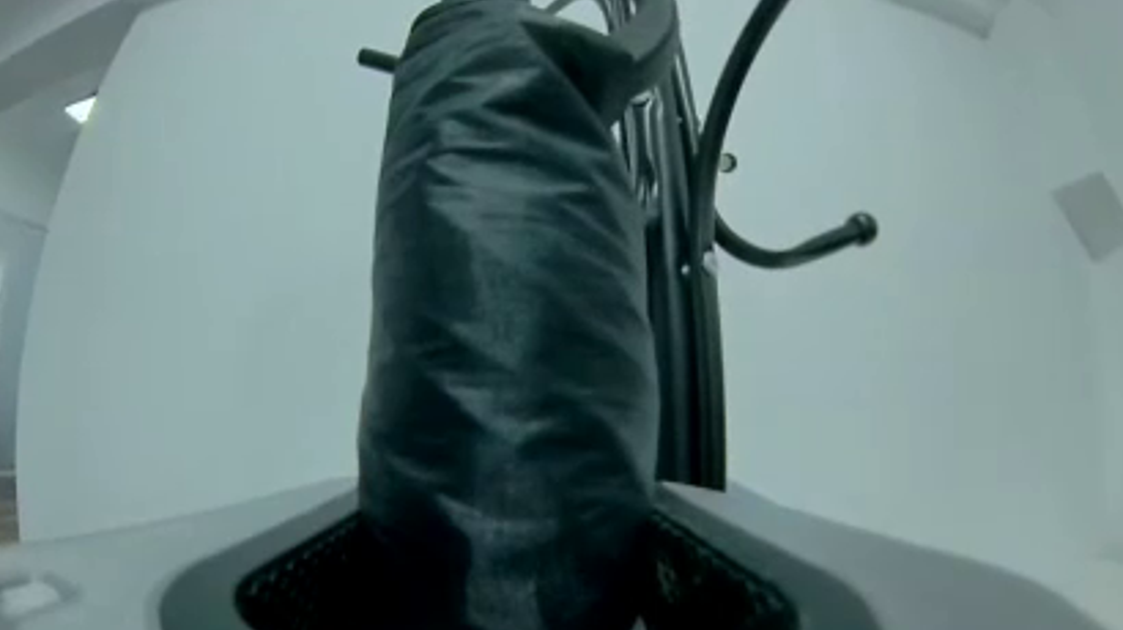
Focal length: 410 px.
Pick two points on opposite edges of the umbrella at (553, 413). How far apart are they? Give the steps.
Physical size ≈ 6.5 cm
Edges: (362, 413), (658, 413)
Size in pixels = 658 − 362 = 296 px
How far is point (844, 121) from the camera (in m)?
0.619
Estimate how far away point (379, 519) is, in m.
0.077
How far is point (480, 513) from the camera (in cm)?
7.0
